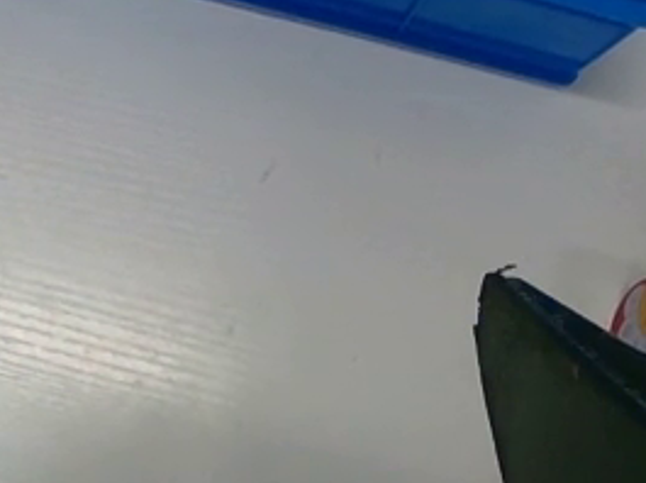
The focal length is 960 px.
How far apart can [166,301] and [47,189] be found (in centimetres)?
6.9

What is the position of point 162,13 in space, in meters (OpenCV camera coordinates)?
(-0.072, -0.102, 0.419)

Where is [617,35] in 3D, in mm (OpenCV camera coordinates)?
(118, -83, 388)

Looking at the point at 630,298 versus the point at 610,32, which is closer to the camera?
the point at 610,32

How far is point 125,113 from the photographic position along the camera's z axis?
0.408m

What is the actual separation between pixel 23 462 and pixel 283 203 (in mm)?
150

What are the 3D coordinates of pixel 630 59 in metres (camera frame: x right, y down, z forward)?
(0.144, -0.086, 0.457)

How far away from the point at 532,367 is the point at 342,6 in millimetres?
312

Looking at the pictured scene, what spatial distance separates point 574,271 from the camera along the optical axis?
0.432 m

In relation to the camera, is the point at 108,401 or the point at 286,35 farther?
the point at 286,35

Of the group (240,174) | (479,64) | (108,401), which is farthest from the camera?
(479,64)

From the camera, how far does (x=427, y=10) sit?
40.1cm

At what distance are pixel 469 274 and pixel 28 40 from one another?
0.218m

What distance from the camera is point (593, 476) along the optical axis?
0.333ft

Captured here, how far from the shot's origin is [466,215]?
0.428 m

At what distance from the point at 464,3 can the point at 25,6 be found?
0.189 metres

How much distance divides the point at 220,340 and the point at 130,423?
4.9 cm

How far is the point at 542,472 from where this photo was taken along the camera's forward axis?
4.70 inches

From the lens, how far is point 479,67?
44.1 centimetres

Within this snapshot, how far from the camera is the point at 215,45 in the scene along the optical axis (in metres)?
0.421

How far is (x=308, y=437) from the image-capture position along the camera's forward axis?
39.9 centimetres

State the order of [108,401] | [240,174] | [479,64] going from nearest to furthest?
[108,401] → [240,174] → [479,64]

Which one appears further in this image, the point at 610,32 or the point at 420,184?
the point at 420,184
